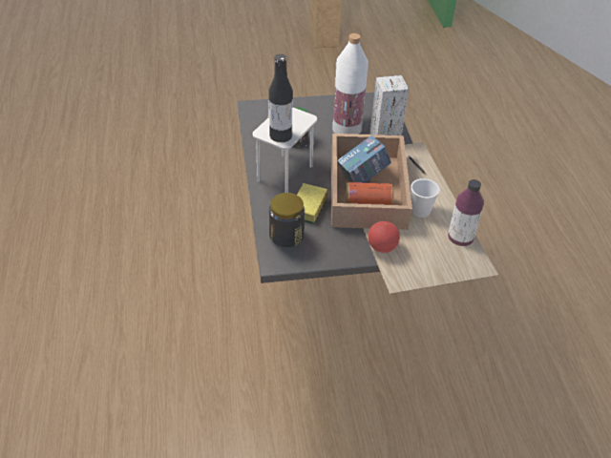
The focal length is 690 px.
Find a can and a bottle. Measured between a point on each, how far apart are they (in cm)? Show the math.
Can: at (369, 194), depth: about 178.4 cm
Bottle: at (281, 102), depth: about 167.4 cm
Offset in the image plane: about 31.5 cm
Depth offset = 178.4 - 167.4 = 11.0 cm
Straight-line distance = sqrt(offset in the image plane^2 + depth offset^2) = sqrt(31.5^2 + 11.0^2) = 33.4 cm
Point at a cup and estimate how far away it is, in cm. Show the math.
Location: (423, 197)
Edges: (424, 179), (424, 217)
Apparent size = 217 - 179 = 38 px
Real size: about 9.8 cm
Depth = focal length * real size / apparent size = 690 * 9.8 / 38 = 177.9 cm
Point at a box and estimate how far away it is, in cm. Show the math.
Location: (389, 106)
Edges: (386, 134), (393, 77)
Apparent size = sqrt((393 - 386)^2 + (134 - 77)^2) = 57 px
Real size: about 16.6 cm
Depth = focal length * real size / apparent size = 690 * 16.6 / 57 = 200.9 cm
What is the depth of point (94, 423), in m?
2.395
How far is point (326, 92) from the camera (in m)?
3.865
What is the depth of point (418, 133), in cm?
361.6
